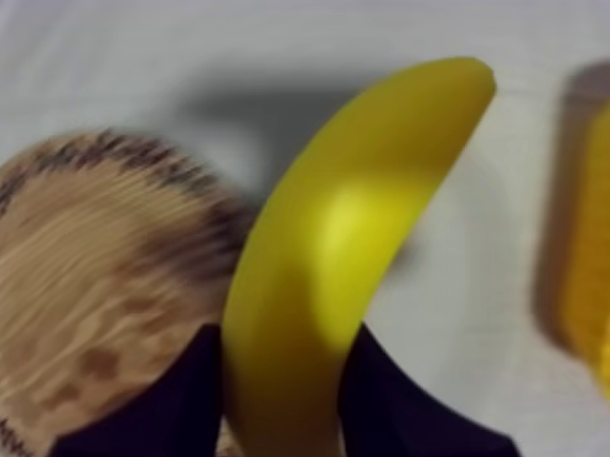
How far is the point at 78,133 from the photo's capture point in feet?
1.014

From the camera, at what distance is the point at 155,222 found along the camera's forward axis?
1.029ft

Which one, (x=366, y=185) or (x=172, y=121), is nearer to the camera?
(x=366, y=185)

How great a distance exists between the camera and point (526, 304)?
31.1 cm

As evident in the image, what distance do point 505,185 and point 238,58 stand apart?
20.1cm

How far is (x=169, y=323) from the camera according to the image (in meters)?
0.319

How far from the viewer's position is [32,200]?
317 mm

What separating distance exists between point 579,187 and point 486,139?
0.080m

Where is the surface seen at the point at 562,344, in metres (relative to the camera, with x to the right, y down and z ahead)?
(0.189, 0.085, 0.311)

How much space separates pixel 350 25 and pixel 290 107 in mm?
71

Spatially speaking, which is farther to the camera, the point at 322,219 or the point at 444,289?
the point at 444,289

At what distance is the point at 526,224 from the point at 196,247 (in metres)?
0.225

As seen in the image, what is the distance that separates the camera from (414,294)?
31.4 centimetres

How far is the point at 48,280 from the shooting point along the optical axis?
1.061 feet

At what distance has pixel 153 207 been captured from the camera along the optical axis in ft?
1.024

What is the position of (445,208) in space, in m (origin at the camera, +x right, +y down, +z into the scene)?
(0.093, -0.013, 0.311)

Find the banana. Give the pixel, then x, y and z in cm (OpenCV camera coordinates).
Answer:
[353, 219], at (1.0, -0.2, 9.4)
